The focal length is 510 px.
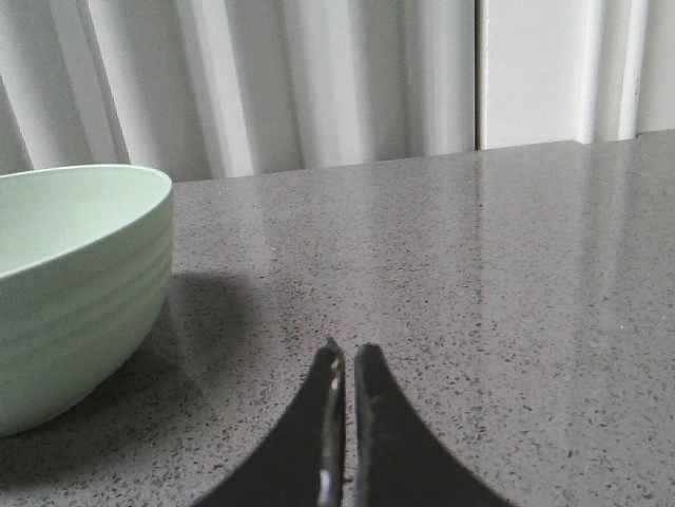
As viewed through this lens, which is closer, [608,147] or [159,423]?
[159,423]

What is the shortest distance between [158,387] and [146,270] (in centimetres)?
7.3

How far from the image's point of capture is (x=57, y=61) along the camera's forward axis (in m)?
0.650

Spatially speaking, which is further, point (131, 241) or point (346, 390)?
point (131, 241)

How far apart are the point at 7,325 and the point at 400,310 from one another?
20.5 centimetres

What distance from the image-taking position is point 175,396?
0.265 meters

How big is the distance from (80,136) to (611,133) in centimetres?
67.4

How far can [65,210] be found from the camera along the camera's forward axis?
34.4 cm

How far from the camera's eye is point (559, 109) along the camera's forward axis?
0.630 metres

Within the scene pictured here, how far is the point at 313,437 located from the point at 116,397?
0.748ft

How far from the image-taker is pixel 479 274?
0.352 metres

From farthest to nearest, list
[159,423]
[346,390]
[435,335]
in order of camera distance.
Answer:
[435,335]
[159,423]
[346,390]

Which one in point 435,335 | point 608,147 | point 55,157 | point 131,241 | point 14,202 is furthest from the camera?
point 55,157

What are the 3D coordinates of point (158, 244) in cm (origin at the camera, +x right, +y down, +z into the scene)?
(-8.7, 0.1, 24.7)

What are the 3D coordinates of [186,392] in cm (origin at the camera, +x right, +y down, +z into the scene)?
(-8.0, 7.7, 26.7)

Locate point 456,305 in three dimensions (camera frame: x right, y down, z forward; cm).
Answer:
(7.0, 3.9, 31.8)

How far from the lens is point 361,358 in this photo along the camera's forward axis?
10.5 cm

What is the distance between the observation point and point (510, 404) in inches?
9.27

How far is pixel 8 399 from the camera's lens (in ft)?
0.678

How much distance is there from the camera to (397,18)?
24.70 inches

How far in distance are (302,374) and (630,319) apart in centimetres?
18.2

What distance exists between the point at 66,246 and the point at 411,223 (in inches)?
10.51

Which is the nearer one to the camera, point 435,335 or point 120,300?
point 120,300
